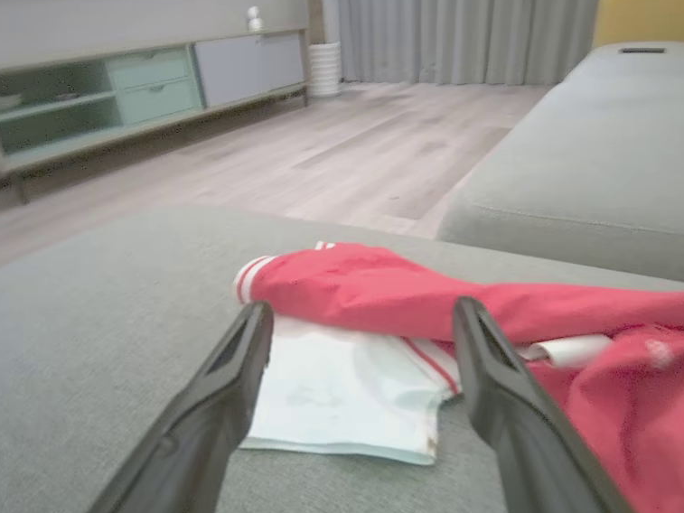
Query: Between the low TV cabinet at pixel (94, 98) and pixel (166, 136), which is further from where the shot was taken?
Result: pixel (166, 136)
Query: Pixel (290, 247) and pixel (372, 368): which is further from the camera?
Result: pixel (290, 247)
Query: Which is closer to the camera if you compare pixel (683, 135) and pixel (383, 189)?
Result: pixel (683, 135)
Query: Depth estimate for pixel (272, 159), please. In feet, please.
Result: 6.8ft
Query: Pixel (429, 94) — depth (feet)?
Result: 10.7ft
